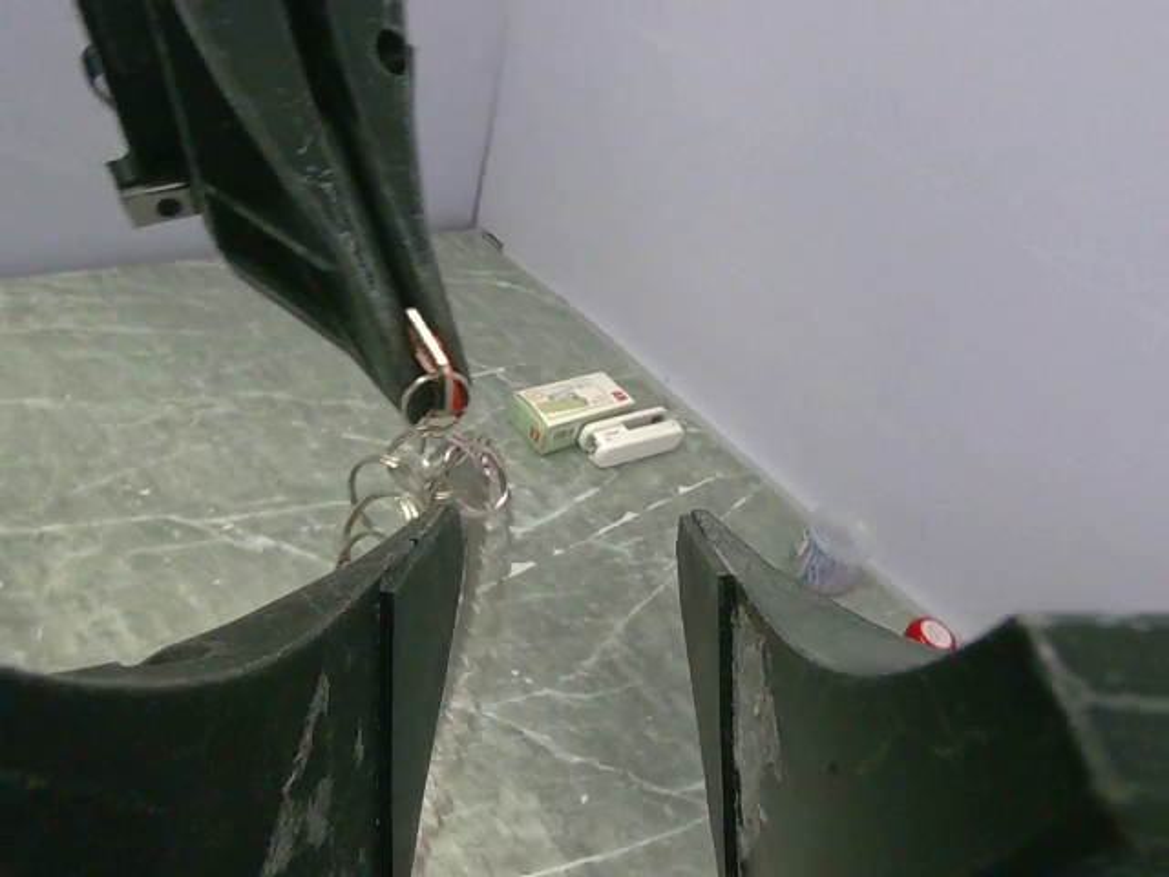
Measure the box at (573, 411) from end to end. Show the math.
Physical span ≈ 11.8 cm
Endpoints: (516, 426), (631, 397)
Span in the image = √((631 − 516)² + (426 − 397)²) = 119 px
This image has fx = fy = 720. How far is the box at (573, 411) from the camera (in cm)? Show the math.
Depth = focal length × physical span ÷ span in the image = 720 × 11.8 ÷ 119 = 71.4 cm
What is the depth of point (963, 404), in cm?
59.2
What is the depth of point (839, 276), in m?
0.64
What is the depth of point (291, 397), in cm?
63.5
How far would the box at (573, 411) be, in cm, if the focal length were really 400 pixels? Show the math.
Depth = focal length × physical span ÷ span in the image = 400 × 11.8 ÷ 119 = 39.7 cm
